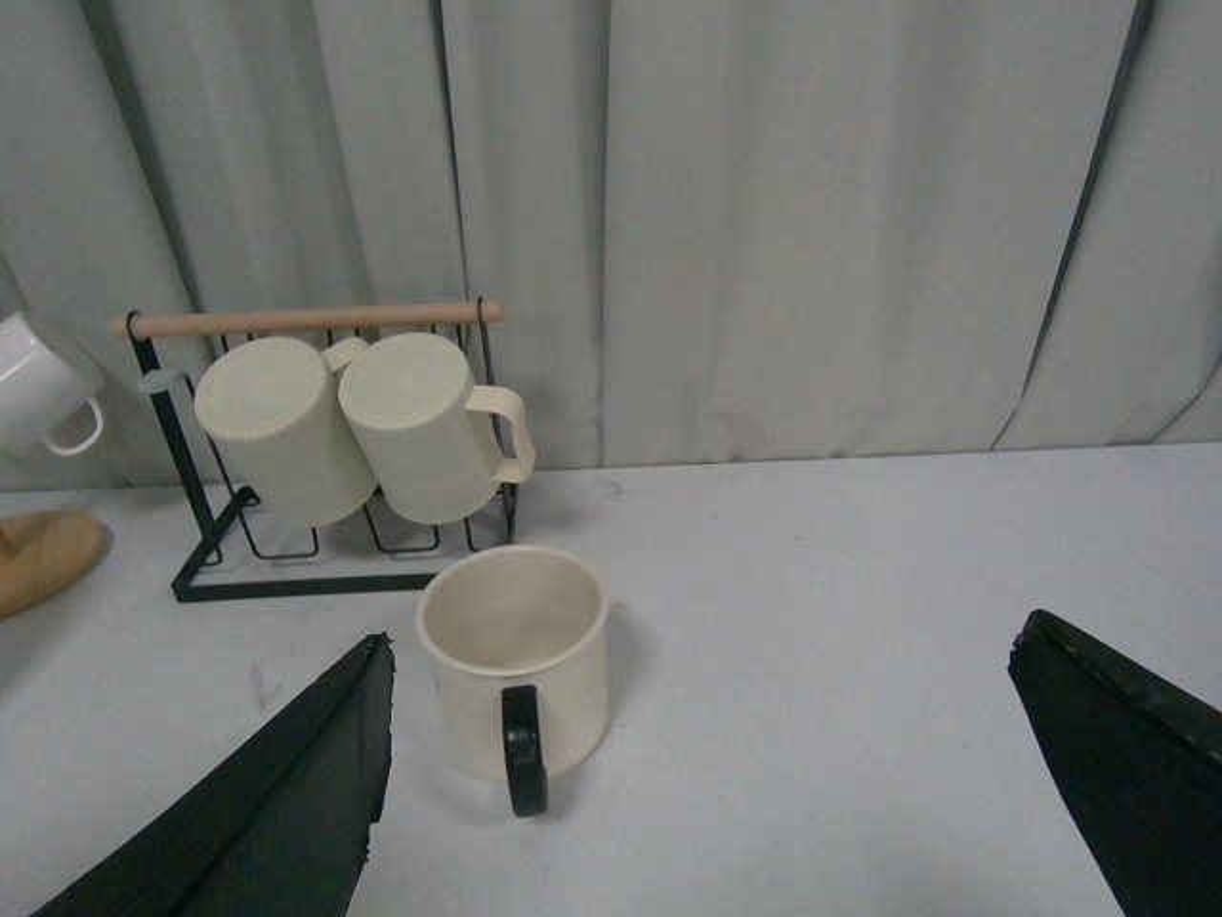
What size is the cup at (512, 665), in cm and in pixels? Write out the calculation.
True span ~ 13.3 cm
Opposite edges: (512, 547), (512, 807)
Apparent span = 807 - 547 = 260 px
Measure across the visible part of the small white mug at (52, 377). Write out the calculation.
True span ~ 8.6 cm
Opposite edges: (52, 325), (52, 451)
Apparent span = 451 - 325 = 126 px
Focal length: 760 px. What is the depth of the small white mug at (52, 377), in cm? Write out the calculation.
Distance from the camera = focal length * true span / apparent span = 760 * 8.6 / 126 = 51.9 cm
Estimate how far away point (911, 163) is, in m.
0.496
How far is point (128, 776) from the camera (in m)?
0.394
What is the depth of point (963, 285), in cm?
54.4
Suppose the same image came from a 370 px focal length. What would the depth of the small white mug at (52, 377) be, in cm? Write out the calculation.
Distance from the camera = focal length * true span / apparent span = 370 * 8.6 / 126 = 25.3 cm
